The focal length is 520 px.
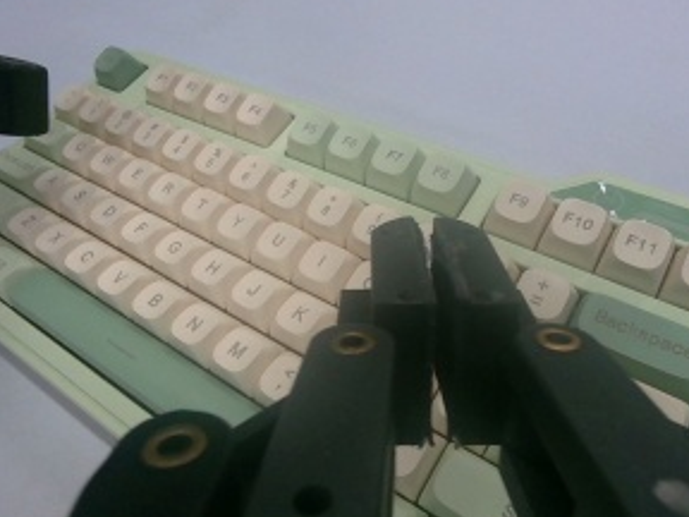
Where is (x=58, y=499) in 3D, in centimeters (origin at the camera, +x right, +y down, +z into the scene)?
(-9.2, 7.8, 17.3)

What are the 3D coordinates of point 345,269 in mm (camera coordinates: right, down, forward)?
(1, 4, 166)

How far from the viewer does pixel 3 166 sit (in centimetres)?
23.3

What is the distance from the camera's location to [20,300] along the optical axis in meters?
0.190

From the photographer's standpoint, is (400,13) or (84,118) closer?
(84,118)

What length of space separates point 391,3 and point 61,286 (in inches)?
9.49

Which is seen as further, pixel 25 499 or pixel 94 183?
pixel 94 183

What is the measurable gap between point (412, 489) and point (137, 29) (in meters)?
0.340

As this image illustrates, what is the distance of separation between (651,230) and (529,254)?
1.37 inches

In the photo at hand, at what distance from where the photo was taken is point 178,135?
21.6cm

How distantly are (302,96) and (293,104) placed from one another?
0.058 m

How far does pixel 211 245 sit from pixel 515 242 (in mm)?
104

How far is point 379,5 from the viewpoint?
315mm

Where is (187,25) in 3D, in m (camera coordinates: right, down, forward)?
(-0.100, -0.150, 0.343)

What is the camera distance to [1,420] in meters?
0.194

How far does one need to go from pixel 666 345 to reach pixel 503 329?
0.270 ft

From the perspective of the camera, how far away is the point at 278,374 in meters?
0.151

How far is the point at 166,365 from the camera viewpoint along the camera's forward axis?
6.41 inches

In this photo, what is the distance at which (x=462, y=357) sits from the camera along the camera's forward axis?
0.074m

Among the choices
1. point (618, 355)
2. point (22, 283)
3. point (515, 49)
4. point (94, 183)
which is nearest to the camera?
point (618, 355)

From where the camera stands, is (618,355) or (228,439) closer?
(228,439)

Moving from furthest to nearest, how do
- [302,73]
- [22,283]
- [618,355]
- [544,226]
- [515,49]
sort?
1. [302,73]
2. [515,49]
3. [22,283]
4. [544,226]
5. [618,355]

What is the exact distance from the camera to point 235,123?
8.56 inches
